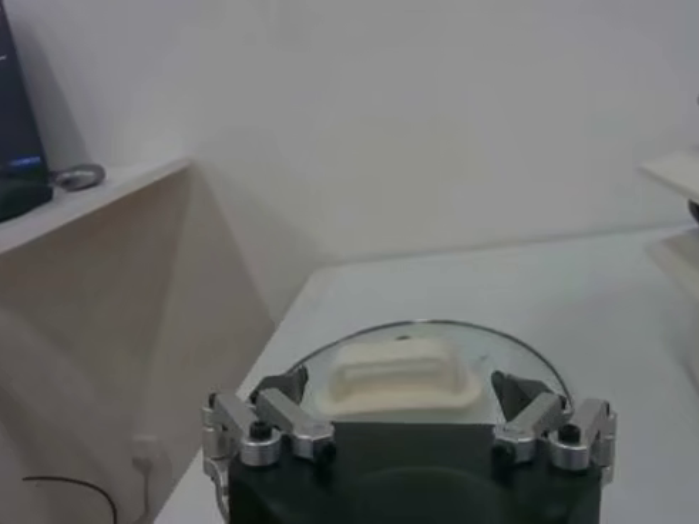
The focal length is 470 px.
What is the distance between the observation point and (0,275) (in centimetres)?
91.7

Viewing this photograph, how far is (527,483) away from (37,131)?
0.818 metres

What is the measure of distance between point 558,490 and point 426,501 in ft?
0.125

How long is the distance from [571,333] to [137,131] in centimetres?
67.3

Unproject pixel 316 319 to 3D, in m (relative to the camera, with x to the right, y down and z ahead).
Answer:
(-0.040, 0.072, 0.594)

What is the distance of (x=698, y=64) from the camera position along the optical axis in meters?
0.536

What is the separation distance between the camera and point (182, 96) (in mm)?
700

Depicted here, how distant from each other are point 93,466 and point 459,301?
0.973 meters

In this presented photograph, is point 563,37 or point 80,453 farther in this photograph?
point 80,453

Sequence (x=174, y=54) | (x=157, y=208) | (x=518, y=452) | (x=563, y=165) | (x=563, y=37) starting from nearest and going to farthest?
(x=518, y=452) < (x=563, y=37) < (x=563, y=165) < (x=174, y=54) < (x=157, y=208)

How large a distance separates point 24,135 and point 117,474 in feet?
2.470

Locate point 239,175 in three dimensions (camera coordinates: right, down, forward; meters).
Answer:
(-0.166, -0.131, 0.729)

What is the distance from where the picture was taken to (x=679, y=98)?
55.3 centimetres

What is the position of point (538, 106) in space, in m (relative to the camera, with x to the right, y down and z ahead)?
(0.248, -0.204, 0.595)

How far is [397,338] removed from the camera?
1.624 ft

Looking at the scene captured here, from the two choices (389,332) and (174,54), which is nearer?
(389,332)

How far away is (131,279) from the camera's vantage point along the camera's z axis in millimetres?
854

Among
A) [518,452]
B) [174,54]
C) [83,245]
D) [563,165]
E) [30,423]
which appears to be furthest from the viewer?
[30,423]

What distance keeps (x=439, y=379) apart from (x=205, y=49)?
0.561 m

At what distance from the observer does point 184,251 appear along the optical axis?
2.646 feet

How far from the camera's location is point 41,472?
3.710ft

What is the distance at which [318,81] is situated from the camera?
2.129ft

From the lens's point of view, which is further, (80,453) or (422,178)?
(80,453)
